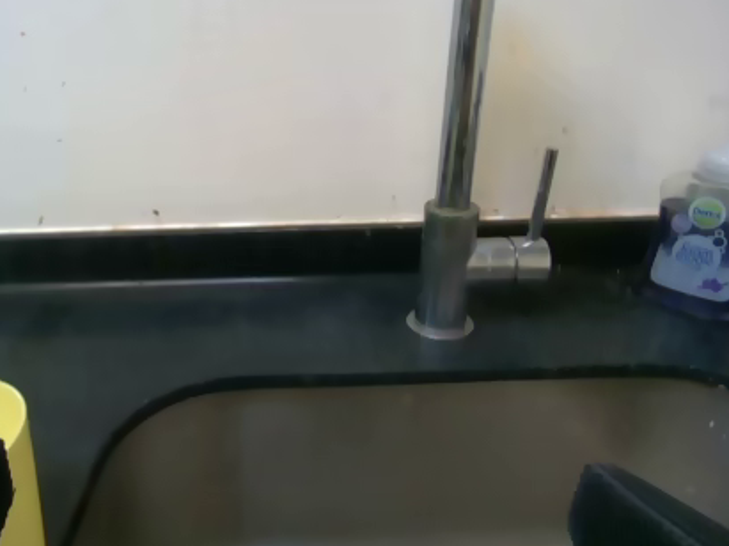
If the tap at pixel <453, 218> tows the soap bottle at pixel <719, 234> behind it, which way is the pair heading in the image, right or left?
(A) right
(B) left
(B)
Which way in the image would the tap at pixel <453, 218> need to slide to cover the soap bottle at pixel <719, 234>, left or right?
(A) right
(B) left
(A)
